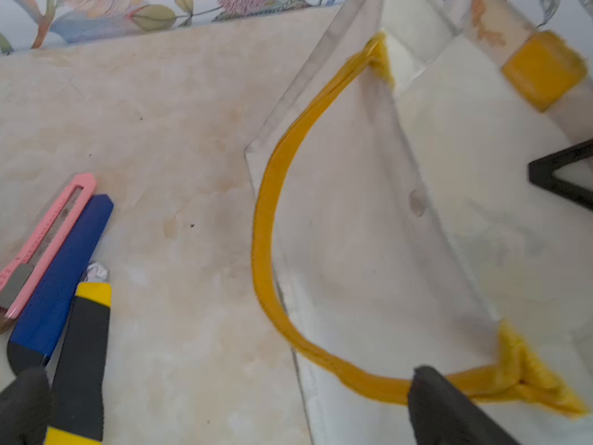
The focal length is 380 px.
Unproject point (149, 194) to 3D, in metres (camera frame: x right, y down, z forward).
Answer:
(-0.152, -0.026, 0.369)

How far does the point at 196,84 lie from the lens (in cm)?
44.8

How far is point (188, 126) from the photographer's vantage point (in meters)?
0.42

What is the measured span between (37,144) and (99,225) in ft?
0.37

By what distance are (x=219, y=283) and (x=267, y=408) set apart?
104 mm

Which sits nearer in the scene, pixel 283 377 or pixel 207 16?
pixel 283 377

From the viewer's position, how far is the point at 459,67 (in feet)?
0.98

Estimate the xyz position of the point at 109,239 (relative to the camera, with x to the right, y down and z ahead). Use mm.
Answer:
(-178, 16, 337)

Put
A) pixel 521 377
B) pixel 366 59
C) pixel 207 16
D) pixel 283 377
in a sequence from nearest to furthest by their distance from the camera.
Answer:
1. pixel 521 377
2. pixel 366 59
3. pixel 283 377
4. pixel 207 16

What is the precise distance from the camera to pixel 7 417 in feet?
0.24

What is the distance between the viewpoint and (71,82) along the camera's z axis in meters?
0.39

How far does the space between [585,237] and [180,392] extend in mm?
305

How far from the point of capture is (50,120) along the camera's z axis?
35.9 centimetres

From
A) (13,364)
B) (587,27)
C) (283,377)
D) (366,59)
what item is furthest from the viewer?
(587,27)

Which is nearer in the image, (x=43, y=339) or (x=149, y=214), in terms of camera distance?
(x=43, y=339)

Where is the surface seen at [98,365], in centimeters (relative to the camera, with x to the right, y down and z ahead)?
(-15.3, 10.2, 28.2)

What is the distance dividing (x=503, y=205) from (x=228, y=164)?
25.6cm

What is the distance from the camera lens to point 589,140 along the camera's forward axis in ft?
0.87

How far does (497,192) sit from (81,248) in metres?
0.34

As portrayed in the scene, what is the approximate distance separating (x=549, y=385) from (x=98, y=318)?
0.942 ft

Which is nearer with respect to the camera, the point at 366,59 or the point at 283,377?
the point at 366,59

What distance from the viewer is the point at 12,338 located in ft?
0.88

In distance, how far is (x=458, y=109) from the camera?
31.1cm
